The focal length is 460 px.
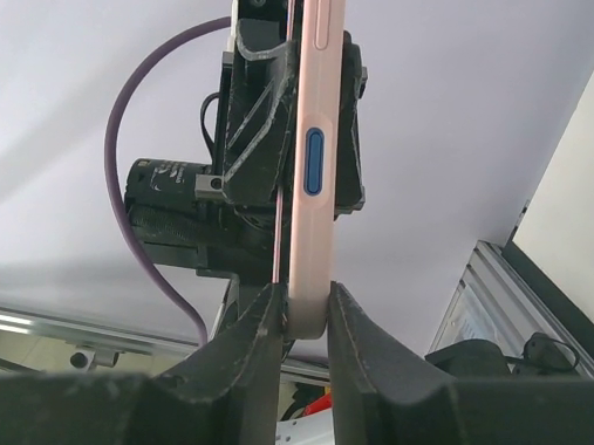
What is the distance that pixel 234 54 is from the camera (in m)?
0.218

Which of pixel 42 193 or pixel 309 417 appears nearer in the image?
pixel 309 417

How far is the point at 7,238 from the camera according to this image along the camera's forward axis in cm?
70.3

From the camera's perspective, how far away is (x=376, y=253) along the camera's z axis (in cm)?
71.5

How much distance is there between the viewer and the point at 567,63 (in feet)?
1.958

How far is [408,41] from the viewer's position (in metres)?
0.590

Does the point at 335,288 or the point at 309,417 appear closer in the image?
the point at 335,288

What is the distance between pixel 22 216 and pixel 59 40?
266mm

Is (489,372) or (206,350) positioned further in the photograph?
(489,372)

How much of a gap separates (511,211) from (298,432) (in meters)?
0.465

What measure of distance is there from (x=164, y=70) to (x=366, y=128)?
276 mm

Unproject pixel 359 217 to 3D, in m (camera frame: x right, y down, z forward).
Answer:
(0.094, -0.008, 0.694)

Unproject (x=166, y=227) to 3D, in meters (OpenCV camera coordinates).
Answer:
(-0.079, 0.003, 0.282)

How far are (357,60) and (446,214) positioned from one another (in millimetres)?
583

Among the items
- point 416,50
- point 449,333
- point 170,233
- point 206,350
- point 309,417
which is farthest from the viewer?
point 449,333

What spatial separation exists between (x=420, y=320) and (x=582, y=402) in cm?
77.5

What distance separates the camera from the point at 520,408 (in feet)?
0.102

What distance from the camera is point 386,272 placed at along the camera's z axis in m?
0.729

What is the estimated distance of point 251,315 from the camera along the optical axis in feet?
0.365

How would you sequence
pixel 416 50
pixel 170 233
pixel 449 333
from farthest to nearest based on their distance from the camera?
1. pixel 449 333
2. pixel 416 50
3. pixel 170 233

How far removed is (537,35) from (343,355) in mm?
638

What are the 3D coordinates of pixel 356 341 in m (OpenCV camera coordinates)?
(0.012, 0.024, 0.093)

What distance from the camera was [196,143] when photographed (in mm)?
629
